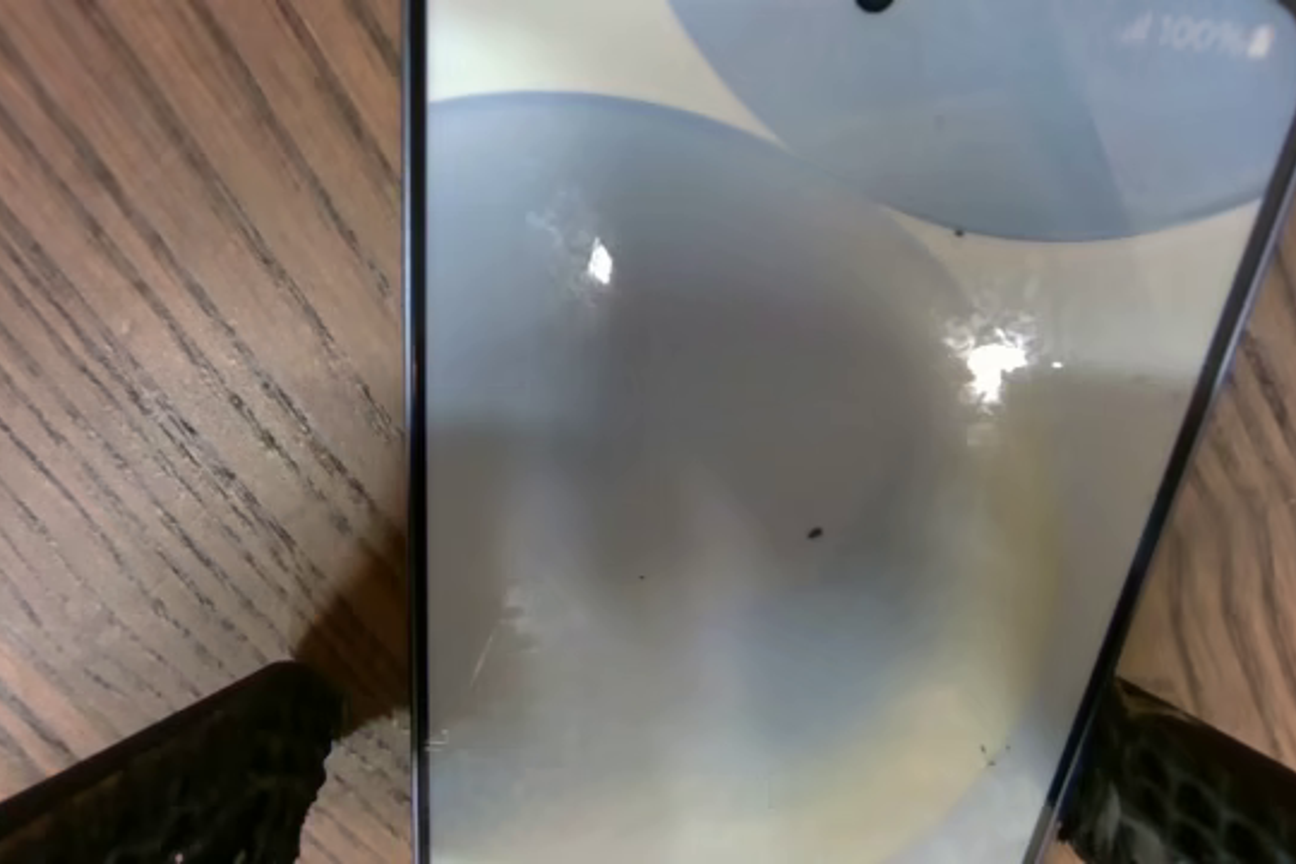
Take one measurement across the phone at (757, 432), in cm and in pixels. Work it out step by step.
Real size ≈ 8.6 cm
Edge pixels: (411, 432), (1196, 432)
Size in pixels = 1196 - 411 = 785 px
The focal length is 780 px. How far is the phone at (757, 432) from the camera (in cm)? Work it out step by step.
Distance = focal length × real size / size in pixels = 780 × 8.6 / 785 = 8.5 cm
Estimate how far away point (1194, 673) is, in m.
0.096
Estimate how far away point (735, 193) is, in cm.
7.6
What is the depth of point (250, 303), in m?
0.083
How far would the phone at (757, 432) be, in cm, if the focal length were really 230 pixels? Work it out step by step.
Distance = focal length × real size / size in pixels = 230 × 8.6 / 785 = 2.5 cm
